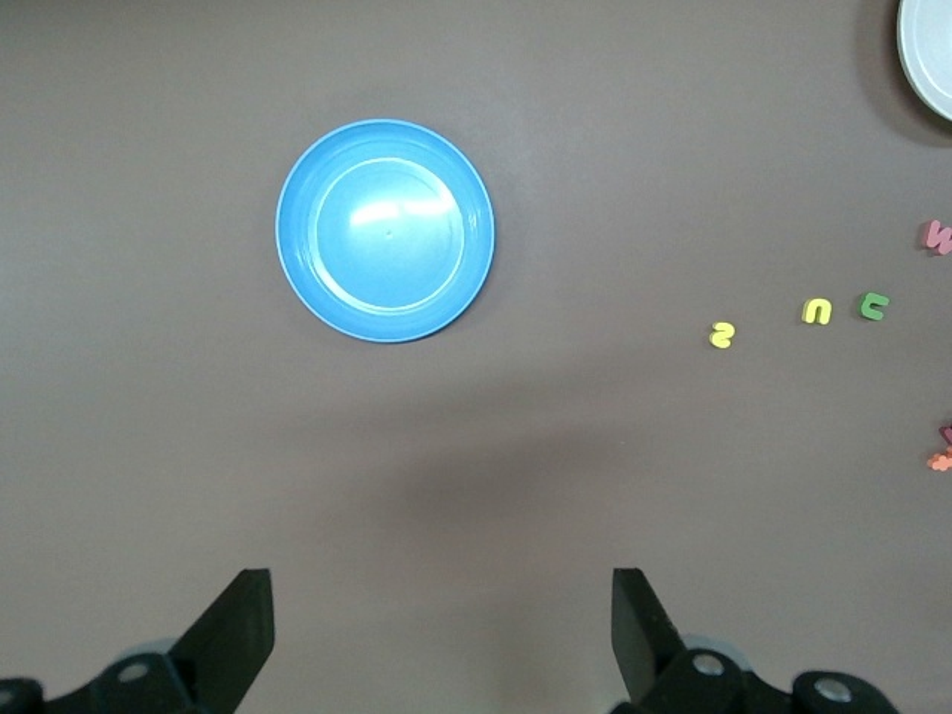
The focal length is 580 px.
the blue plate width (real) (centimetres)	19.5
